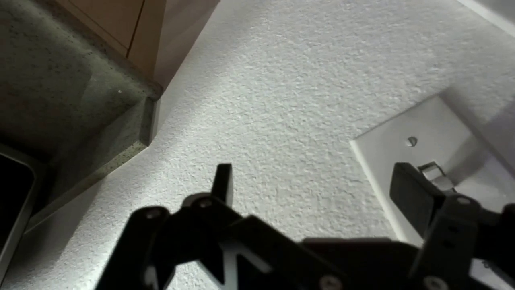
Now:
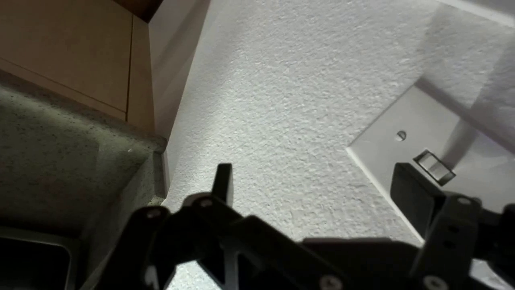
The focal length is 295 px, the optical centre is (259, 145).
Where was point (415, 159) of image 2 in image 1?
[419, 168]
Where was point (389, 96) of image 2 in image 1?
[408, 100]
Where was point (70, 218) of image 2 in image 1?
[43, 141]
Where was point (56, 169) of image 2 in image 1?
[41, 86]
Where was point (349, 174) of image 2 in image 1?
[347, 166]
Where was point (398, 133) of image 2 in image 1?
[409, 138]
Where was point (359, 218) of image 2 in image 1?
[346, 212]
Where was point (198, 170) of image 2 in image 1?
[189, 126]
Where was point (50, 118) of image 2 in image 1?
[47, 29]
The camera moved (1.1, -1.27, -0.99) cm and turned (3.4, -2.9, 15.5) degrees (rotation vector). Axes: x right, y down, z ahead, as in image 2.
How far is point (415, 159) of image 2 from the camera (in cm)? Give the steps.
In image 1: (419, 168)
Lens distortion: small
With the camera's turn undone = (419, 168) rotated by (-3.4, 2.9, -15.5) degrees = (442, 139)
Disparity in x = 442 - 415 = 27 px
Pixels from centre = 442 - 259 = 183 px
Depth = (focal length * move right - pixels from centre * move ahead) / disparity = (295 * 1.1 - 183 * (-0.99)) / 27 = (324.5 - (-181.17)) / 27 = 505.67 / 27 = 18.7 cm
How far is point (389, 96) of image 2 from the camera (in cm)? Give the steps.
In image 1: (408, 100)
Lens distortion: small
With the camera's turn undone = (408, 100) rotated by (-3.4, 2.9, -15.5) degrees = (410, 76)
Disparity in x = 410 - 389 = 21 px
Pixels from centre = 410 - 259 = 151 px
Depth = (focal length * move right - pixels from centre * move ahead) / disparity = (295 * 1.1 - 151 * (-0.99)) / 21 = (324.5 - (-149.49)) / 21 = 473.99 / 21 = 22.6 cm
